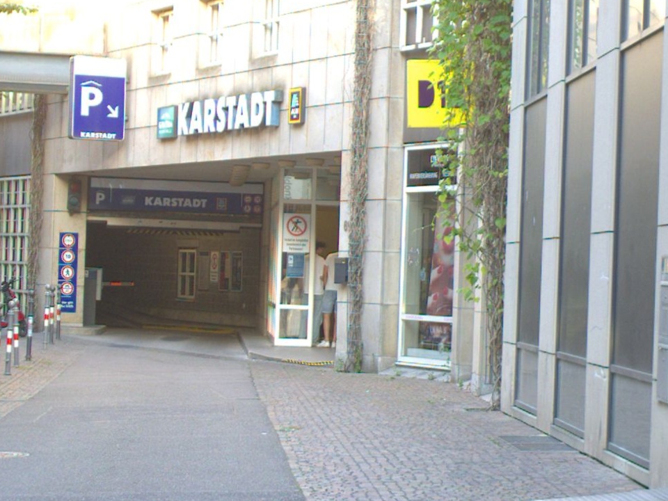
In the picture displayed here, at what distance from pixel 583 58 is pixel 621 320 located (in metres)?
3.50

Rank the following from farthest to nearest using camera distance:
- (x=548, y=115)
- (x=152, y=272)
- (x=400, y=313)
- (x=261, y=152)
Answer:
1. (x=152, y=272)
2. (x=261, y=152)
3. (x=400, y=313)
4. (x=548, y=115)

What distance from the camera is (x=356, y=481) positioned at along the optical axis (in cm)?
1673

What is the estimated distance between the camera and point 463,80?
28.7 meters

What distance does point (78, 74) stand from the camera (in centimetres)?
4538

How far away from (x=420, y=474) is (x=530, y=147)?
8064 mm

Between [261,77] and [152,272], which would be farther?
[152,272]

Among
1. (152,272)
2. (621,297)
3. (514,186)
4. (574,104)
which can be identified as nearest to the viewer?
(621,297)

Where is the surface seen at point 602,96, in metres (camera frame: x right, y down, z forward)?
(2.24, -1.28, 19.93)

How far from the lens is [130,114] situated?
4403 centimetres

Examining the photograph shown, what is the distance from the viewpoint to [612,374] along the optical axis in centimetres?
1830

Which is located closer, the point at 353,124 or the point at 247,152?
the point at 353,124

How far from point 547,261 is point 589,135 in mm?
3137

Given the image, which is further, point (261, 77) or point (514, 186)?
point (261, 77)

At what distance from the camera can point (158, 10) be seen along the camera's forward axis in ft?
144

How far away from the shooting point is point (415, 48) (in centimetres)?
3425

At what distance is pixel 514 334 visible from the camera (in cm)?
2546

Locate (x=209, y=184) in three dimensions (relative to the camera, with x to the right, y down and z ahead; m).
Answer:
(-2.55, -1.34, 48.73)

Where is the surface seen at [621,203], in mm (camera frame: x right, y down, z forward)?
(2206, -357, 18346)

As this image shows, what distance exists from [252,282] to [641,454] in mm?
35995

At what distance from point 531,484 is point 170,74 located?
90.7 ft

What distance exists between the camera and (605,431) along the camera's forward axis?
1872 centimetres

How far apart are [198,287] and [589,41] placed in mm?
35456
